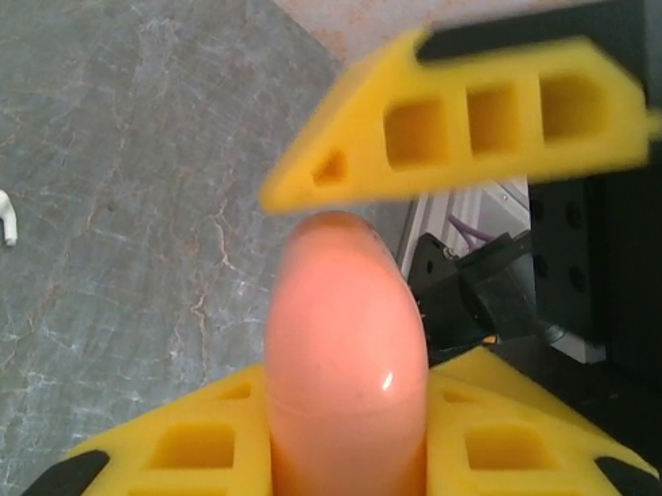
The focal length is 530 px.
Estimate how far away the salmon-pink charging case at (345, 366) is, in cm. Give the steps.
Actual size: about 2.0 cm
Endpoints: (264, 366), (428, 366)
Size in the image = 428 - 264 = 164 px
Depth = focal length * actual size / size in the image = 530 * 2.0 / 164 = 6.5 cm
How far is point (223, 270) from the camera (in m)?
0.390
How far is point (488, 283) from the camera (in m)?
0.405
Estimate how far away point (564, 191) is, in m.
0.130
